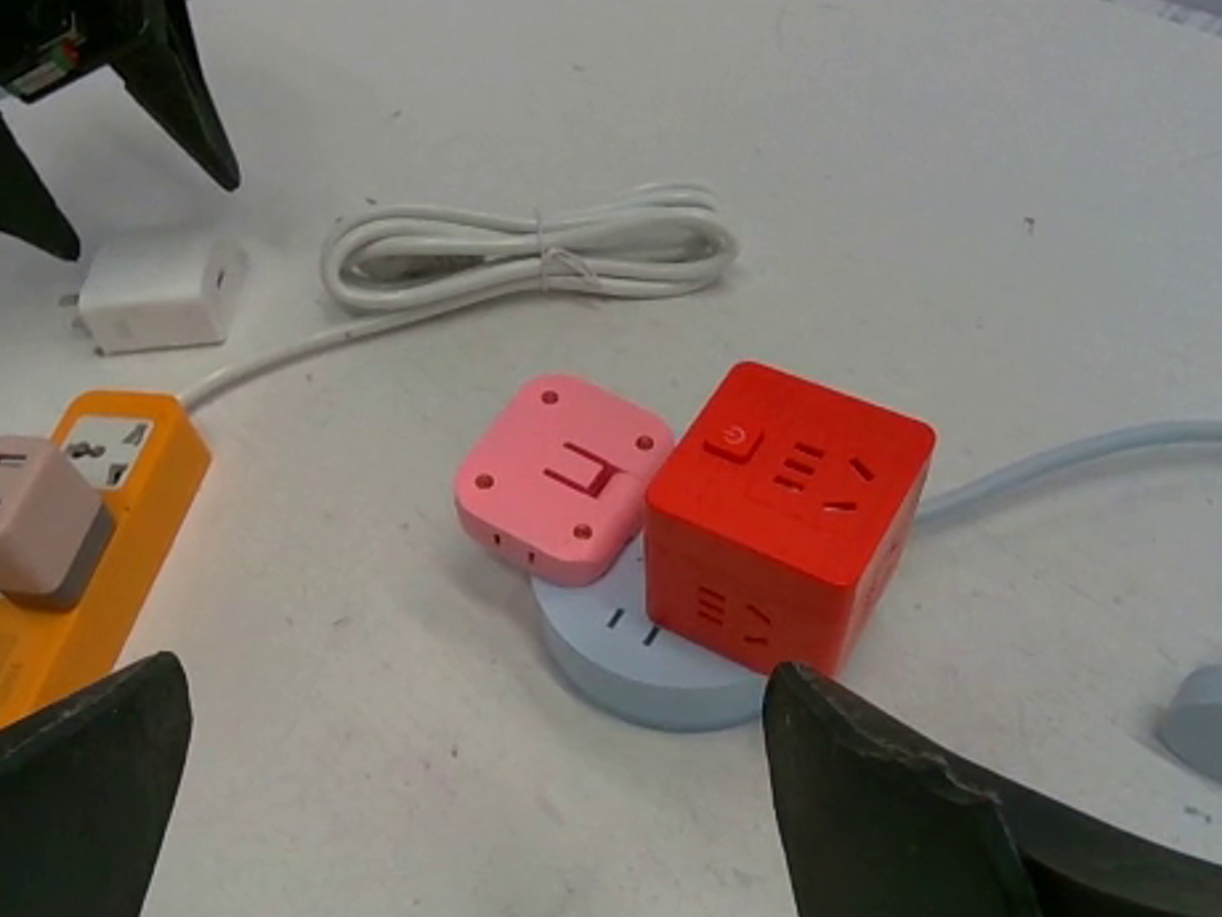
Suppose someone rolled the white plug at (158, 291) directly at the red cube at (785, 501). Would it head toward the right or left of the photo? right
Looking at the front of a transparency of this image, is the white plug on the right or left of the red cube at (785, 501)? left
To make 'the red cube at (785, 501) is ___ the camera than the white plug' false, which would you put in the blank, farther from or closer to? farther from
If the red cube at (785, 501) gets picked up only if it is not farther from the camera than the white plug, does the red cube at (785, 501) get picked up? yes
